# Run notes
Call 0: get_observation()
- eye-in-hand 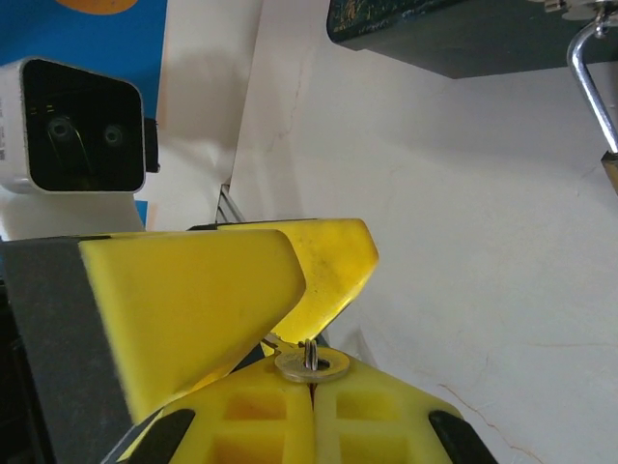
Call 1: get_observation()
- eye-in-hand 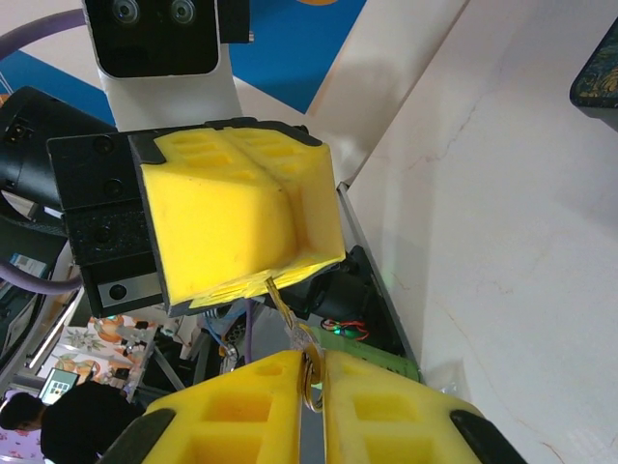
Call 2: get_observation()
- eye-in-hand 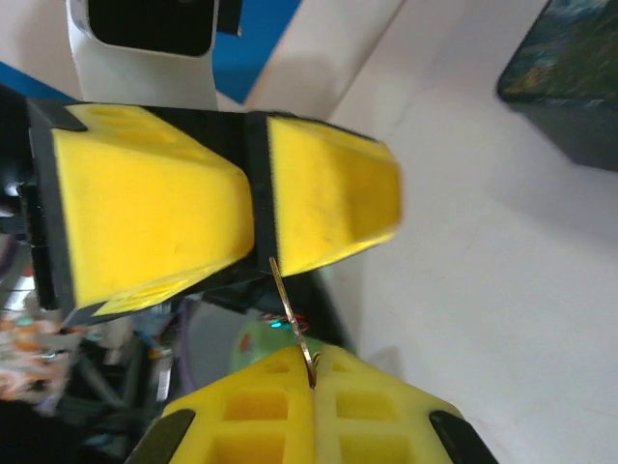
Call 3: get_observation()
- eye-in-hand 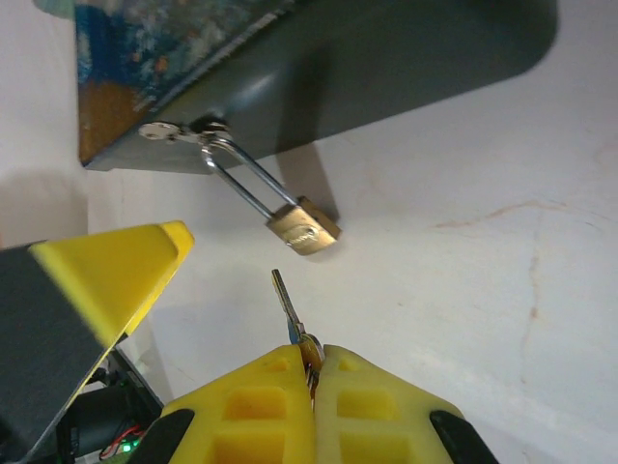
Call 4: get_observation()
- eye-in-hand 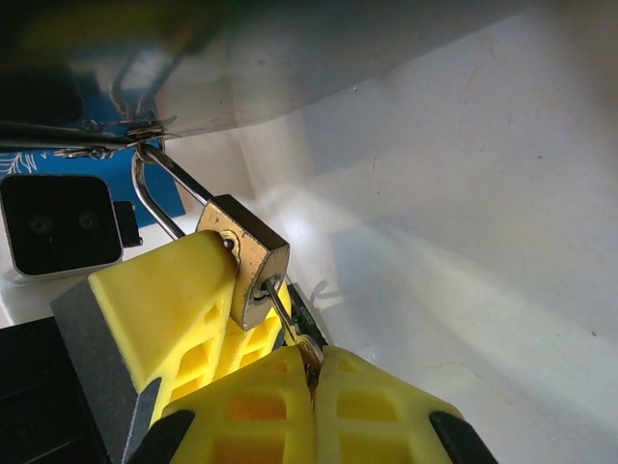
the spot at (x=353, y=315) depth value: 23.5 cm.
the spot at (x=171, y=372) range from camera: 9.6 cm.
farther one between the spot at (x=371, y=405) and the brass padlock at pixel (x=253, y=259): The brass padlock at pixel (x=253, y=259).
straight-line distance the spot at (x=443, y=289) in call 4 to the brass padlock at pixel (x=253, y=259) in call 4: 5.6 cm.
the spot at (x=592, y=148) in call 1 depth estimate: 28.3 cm.
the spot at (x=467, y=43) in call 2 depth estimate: 41.1 cm.
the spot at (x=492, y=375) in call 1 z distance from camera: 28.2 cm.
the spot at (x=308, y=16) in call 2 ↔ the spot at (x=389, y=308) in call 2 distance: 49.3 cm.
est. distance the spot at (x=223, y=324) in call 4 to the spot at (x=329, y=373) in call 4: 4.0 cm.
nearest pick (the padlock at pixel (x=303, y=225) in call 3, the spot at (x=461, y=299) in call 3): The spot at (x=461, y=299) in call 3.
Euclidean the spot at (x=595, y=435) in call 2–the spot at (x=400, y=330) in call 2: 15.4 cm.
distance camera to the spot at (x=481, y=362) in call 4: 10.4 cm.
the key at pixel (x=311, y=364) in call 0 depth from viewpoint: 8.1 cm.
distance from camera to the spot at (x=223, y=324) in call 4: 10.5 cm.
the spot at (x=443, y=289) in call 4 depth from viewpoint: 11.2 cm.
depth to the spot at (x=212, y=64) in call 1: 14.4 cm.
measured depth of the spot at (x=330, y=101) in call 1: 66.3 cm.
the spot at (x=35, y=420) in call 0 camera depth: 9.4 cm.
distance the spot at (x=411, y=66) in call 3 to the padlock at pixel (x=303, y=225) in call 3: 8.6 cm.
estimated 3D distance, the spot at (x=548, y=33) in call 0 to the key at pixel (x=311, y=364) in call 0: 14.3 cm.
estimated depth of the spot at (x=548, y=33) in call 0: 13.5 cm.
